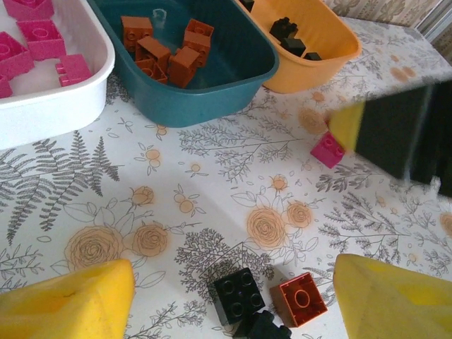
### Making a two-panel strip of the pink block located at (x=44, y=40) and the small orange-red block located at (x=299, y=303) arranged as they are in the photo, which panel goes on the right, the pink block located at (x=44, y=40) or the small orange-red block located at (x=299, y=303)?
The small orange-red block

### If a person described the small orange-red block located at (x=299, y=303) as being to the left of the pink block located at (x=44, y=40) here, did they get it right?
No

